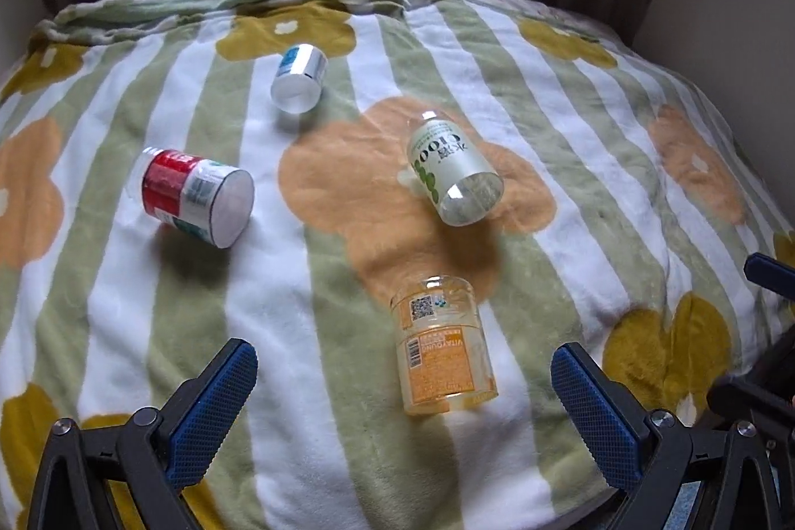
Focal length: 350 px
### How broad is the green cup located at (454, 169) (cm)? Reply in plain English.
The estimated width of the green cup located at (454, 169) is 6.0 cm.

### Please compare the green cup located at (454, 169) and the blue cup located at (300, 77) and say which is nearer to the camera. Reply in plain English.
Between the green cup located at (454, 169) and the blue cup located at (300, 77), the one that comes first in depth is the green cup.

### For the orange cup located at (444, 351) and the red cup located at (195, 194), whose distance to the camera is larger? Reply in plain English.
Of the pair the orange cup located at (444, 351) and the red cup located at (195, 194), the one farther out is the red cup.

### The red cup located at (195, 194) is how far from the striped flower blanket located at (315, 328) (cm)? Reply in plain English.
As the crow flies, the striped flower blanket located at (315, 328) to the red cup located at (195, 194) is 14.0 cm.

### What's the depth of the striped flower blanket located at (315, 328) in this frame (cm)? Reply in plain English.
In camera coordinates, the striped flower blanket located at (315, 328) has a depth of 24.8 cm.

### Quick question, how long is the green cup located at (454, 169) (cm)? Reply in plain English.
The longest side of the green cup located at (454, 169) is approximately 10.4 cm.

